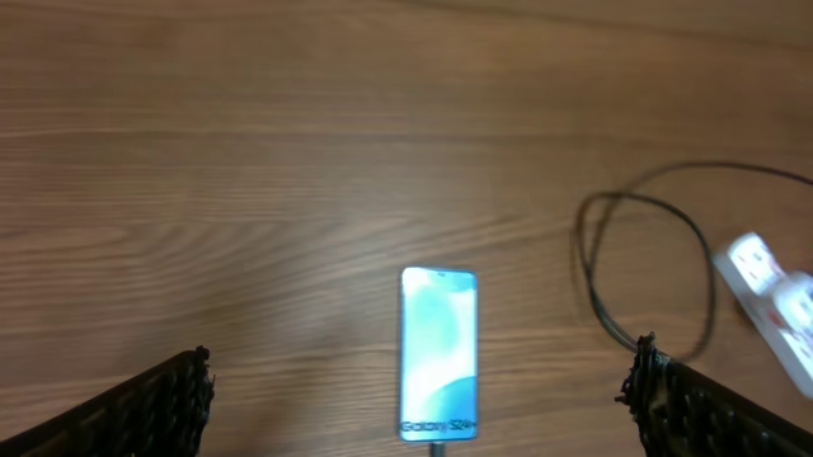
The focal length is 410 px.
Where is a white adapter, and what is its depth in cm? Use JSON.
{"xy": [775, 293], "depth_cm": 45.8}
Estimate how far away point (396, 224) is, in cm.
41.5
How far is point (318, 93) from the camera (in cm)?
42.2
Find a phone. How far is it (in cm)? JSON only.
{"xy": [438, 290], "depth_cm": 40.4}
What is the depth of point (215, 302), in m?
0.359
